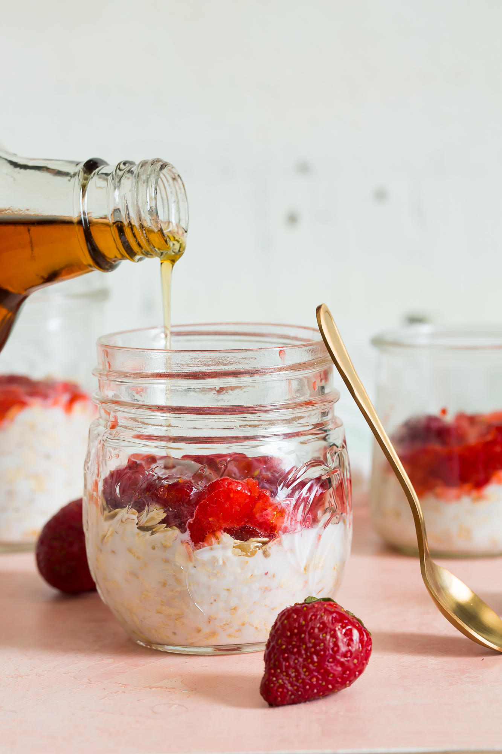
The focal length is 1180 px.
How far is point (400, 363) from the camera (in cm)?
47.7
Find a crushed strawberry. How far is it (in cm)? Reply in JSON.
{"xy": [220, 494], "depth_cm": 34.5}
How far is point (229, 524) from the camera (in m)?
0.35
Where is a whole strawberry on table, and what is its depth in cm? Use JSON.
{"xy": [313, 652], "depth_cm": 32.5}
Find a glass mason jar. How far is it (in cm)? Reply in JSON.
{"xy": [215, 482], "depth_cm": 34.7}
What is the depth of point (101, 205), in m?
0.37
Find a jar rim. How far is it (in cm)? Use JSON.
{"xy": [211, 351], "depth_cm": 35.5}
